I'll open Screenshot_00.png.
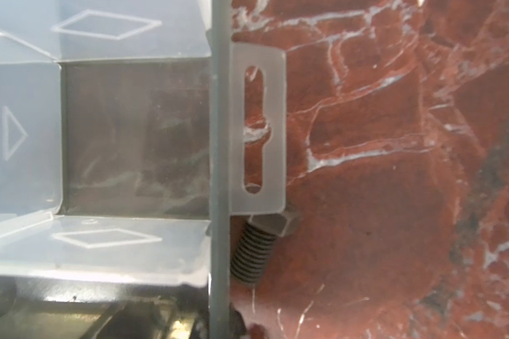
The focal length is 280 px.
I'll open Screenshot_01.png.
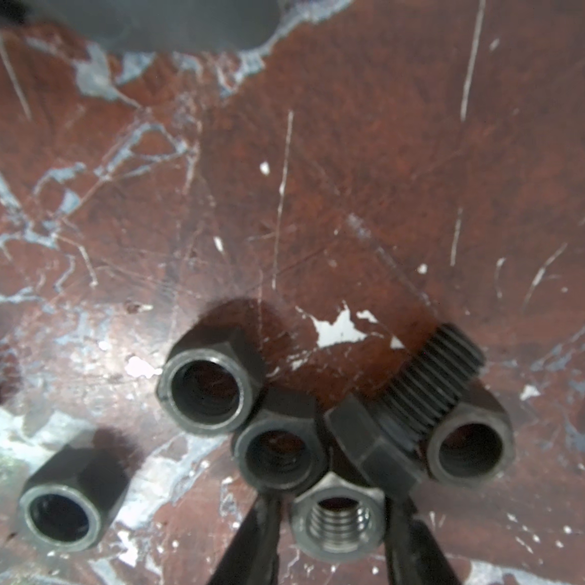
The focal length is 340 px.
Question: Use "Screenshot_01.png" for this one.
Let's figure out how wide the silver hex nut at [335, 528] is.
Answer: That'd be about 2.4 cm.

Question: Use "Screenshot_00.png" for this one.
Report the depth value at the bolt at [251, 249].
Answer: It's roughly 11.6 cm from the lens.

